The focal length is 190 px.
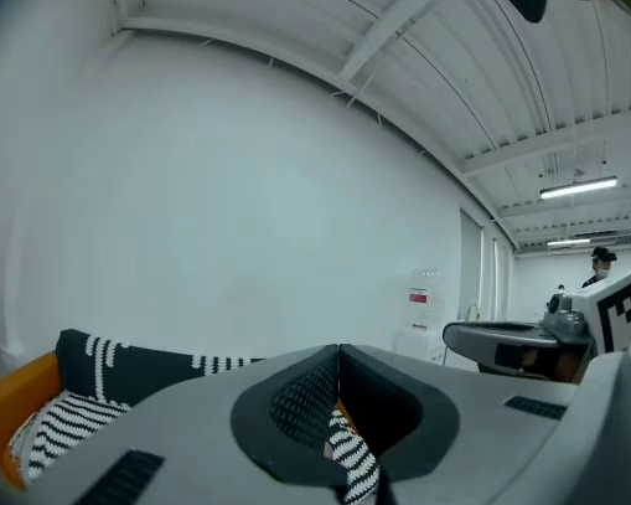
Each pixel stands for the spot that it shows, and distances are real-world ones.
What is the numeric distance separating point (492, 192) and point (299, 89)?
12.407 feet

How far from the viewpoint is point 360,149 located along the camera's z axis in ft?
4.928

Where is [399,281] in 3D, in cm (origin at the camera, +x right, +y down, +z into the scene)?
(74.4, 25.5, 155.3)

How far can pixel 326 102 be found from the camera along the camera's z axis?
4.593 feet

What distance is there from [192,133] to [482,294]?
4.629m

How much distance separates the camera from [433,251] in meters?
1.858

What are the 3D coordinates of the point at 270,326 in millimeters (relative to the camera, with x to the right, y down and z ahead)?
(-263, 427, 1041)

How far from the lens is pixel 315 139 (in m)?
1.305

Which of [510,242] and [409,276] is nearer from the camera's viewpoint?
[409,276]

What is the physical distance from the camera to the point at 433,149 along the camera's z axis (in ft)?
6.065

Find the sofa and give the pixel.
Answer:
(89, 380)

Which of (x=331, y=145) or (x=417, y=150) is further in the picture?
(x=417, y=150)

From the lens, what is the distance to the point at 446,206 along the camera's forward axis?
7.047 ft

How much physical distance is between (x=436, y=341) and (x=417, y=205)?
4.460ft

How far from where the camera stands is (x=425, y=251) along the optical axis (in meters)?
1.786

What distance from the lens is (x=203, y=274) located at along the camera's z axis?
3.013 feet

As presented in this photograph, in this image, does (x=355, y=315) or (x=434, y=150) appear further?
(x=434, y=150)

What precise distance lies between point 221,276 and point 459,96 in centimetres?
255.5
